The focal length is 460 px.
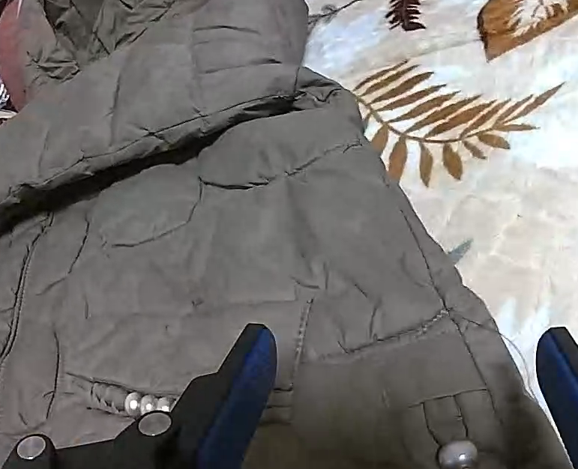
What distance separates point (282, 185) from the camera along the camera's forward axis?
226 mm

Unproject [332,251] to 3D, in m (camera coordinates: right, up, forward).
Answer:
(0.017, -0.007, 0.180)

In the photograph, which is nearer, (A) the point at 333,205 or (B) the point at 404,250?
(B) the point at 404,250

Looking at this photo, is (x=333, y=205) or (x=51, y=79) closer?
(x=333, y=205)

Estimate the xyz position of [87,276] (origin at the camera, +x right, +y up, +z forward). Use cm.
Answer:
(-12.4, -2.6, 26.1)

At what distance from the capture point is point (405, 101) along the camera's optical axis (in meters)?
0.306

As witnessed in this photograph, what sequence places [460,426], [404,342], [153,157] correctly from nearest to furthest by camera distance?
[460,426]
[404,342]
[153,157]

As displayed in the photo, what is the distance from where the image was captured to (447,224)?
216 mm

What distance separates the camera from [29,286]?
0.286 meters

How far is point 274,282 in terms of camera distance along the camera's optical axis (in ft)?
0.634

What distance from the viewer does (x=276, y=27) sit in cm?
33.4

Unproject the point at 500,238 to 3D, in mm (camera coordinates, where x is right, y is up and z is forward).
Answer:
(96, -3, 196)

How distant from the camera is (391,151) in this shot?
276 mm

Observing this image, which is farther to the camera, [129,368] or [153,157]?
[153,157]

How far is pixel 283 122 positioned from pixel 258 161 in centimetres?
2.9

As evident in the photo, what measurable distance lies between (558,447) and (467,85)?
0.853 ft

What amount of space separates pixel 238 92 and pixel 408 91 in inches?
4.82

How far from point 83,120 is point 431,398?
31.8cm

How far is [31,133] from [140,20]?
0.694 feet

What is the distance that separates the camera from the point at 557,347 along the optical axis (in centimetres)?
9.0

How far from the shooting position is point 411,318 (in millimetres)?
148

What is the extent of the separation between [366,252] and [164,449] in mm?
113

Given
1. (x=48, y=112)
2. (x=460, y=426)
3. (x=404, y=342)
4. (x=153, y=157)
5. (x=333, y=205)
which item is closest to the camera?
(x=460, y=426)
